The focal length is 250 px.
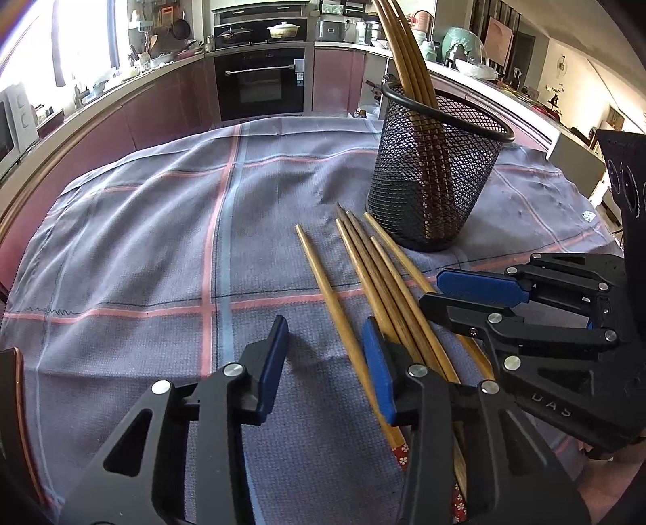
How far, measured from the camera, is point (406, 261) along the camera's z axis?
0.514 feet

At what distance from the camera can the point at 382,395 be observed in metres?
0.073

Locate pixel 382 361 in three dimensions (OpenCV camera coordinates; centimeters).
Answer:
(2.1, 3.7, 8.4)

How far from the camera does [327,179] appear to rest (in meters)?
0.206

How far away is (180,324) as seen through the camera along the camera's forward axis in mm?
121

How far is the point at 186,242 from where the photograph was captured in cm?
15.6

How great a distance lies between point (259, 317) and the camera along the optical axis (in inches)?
5.11

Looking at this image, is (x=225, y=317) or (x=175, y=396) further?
(x=225, y=317)

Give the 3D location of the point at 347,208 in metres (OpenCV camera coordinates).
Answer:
(0.017, -0.040, 0.188)

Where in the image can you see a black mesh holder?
(436, 178)

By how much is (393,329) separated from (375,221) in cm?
8.3

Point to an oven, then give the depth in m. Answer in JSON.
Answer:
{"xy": [261, 81], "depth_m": 1.651}

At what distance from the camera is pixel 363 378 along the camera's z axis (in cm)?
11.1

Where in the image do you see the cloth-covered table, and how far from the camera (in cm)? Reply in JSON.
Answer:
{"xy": [141, 242], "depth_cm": 15.1}

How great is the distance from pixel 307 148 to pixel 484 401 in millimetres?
259

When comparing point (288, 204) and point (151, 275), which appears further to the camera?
point (288, 204)

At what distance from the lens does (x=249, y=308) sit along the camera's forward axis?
13.2 cm

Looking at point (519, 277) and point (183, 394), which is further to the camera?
point (519, 277)

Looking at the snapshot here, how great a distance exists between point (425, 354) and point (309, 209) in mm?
129

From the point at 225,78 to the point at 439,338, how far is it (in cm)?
229.6
